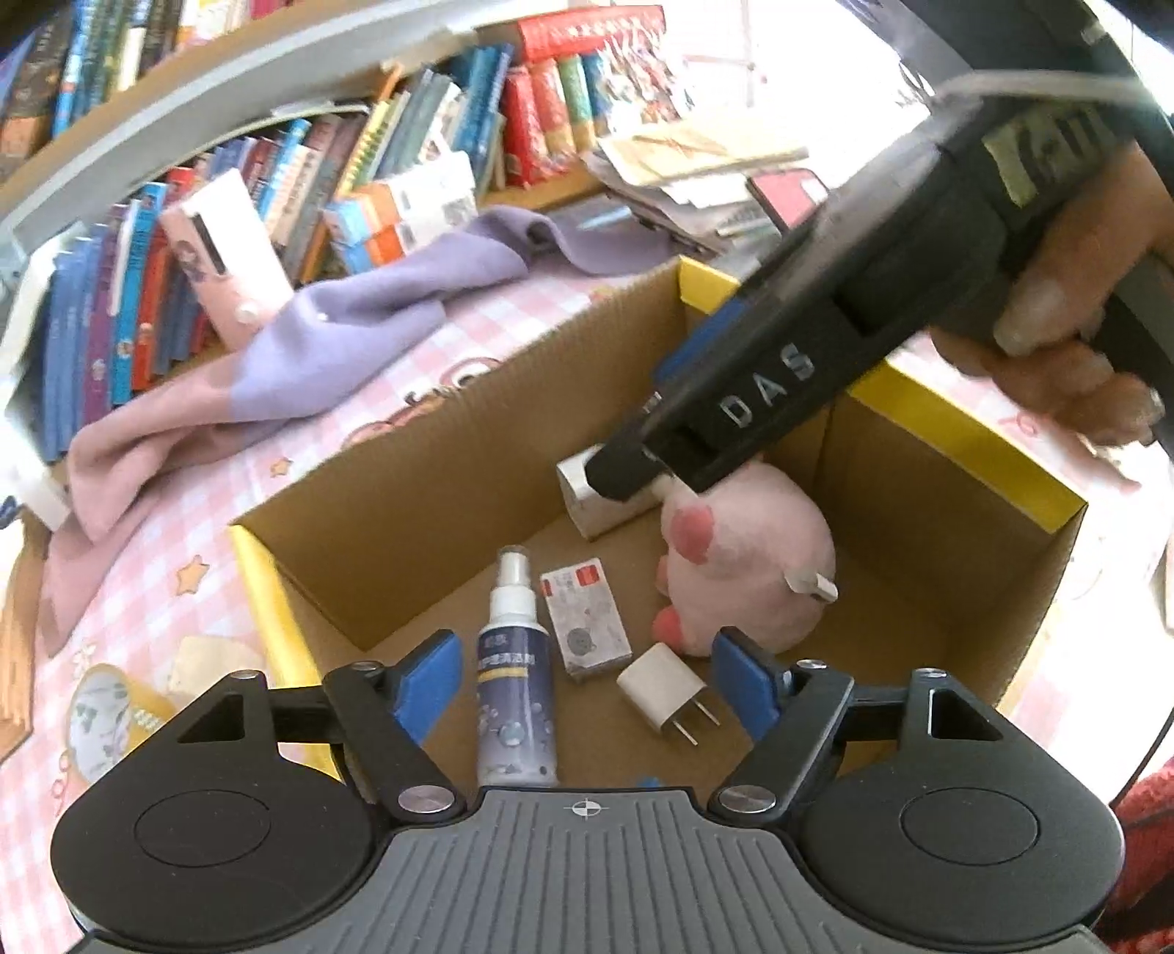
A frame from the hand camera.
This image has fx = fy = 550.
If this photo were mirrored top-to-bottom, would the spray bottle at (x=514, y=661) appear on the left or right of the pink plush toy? left
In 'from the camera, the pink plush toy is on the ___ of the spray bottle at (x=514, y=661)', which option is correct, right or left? right
